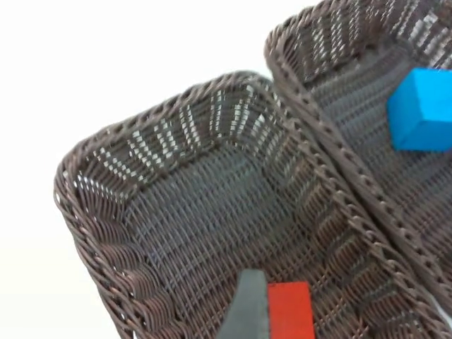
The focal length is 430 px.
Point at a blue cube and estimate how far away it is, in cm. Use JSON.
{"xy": [422, 110], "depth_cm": 34.1}
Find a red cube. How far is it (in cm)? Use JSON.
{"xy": [291, 312], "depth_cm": 28.9}
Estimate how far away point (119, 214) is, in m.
0.36
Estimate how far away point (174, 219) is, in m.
0.36
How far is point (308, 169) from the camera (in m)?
0.34
